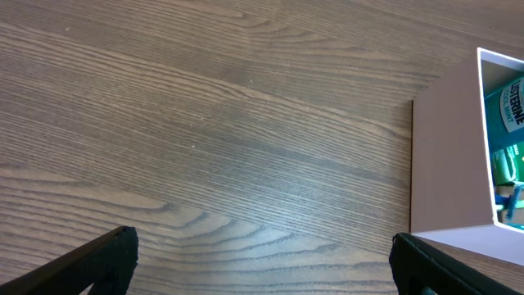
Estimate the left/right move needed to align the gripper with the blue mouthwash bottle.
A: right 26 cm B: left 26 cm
A: right 26 cm
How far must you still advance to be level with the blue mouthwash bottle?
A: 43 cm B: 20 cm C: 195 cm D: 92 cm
B: 20 cm
